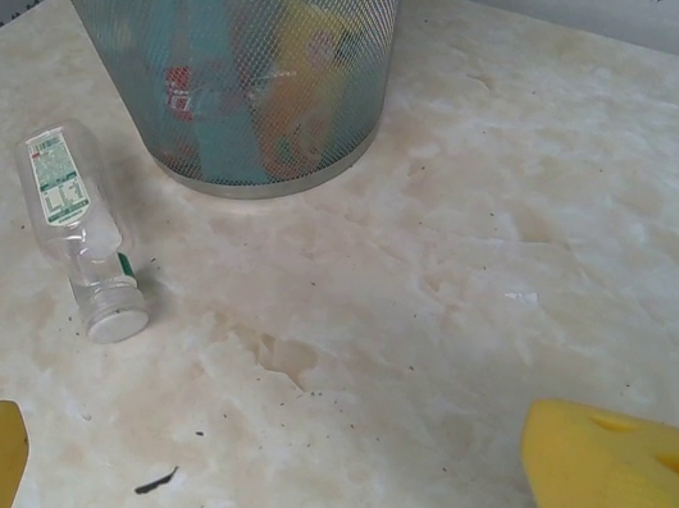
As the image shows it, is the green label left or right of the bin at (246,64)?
left
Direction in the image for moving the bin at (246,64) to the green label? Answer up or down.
down
